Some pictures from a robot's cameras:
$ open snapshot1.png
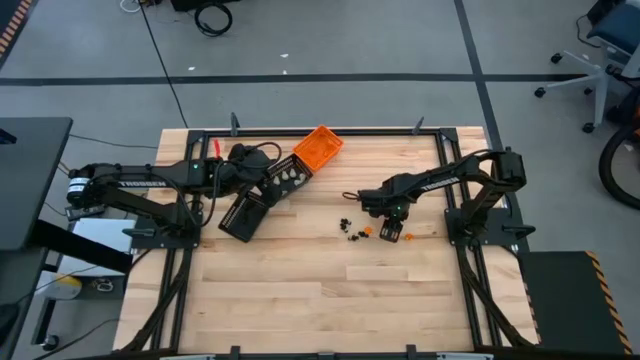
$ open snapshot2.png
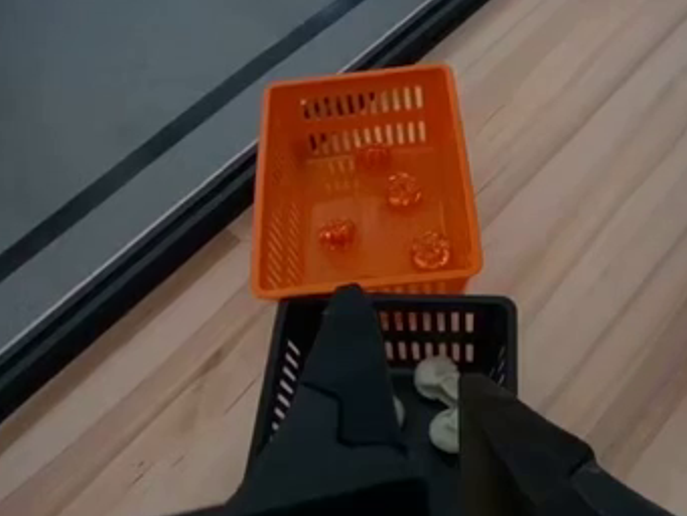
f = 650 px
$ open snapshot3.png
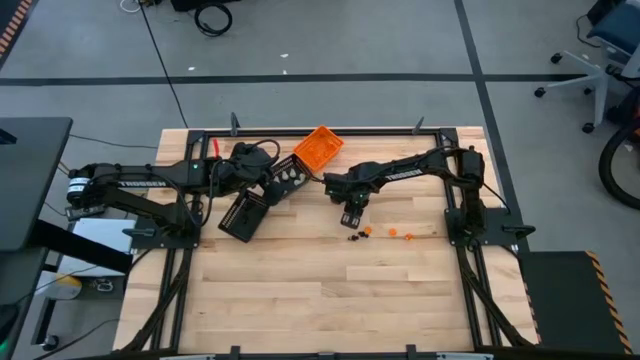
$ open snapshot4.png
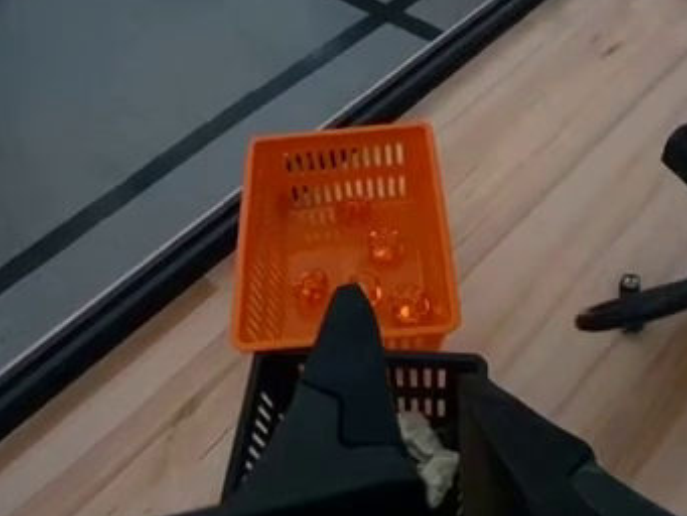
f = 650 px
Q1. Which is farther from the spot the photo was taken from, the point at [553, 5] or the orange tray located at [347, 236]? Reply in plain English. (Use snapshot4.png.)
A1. When the point at [553, 5] and the orange tray located at [347, 236] are compared by camera distance, the farther is the point at [553, 5].

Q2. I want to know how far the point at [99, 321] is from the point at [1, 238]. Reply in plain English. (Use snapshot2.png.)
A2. The distance separating the point at [99, 321] and the point at [1, 238] is roughly 1.452 m.

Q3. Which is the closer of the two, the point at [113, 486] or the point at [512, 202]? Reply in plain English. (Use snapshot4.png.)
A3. Looking at the point at [113, 486] and the point at [512, 202], the camera sits closer to the point at [113, 486].

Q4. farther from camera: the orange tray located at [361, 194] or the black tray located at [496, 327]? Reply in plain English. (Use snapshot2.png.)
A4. Of the two, the orange tray located at [361, 194] and the black tray located at [496, 327], the farther is the orange tray.

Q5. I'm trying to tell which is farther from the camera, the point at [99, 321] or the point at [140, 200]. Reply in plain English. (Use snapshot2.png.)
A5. Between the point at [99, 321] and the point at [140, 200], the one lying at greater depth is the point at [140, 200].

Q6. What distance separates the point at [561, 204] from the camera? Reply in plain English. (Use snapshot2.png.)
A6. The point at [561, 204] has a depth from the camera of 0.392 m.

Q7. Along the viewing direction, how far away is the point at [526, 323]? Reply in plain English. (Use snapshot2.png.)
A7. The depth at the point at [526, 323] is 0.349 m.

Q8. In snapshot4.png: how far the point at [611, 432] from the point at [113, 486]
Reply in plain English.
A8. The point at [611, 432] and the point at [113, 486] are 0.263 m apart.

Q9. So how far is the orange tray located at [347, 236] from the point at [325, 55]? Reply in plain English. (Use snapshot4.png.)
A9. The Euclidean distance from the orange tray located at [347, 236] to the point at [325, 55] measures 1.730 m.

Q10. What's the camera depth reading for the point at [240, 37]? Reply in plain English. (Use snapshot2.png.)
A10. The point at [240, 37] is at a depth of 1.999 m.

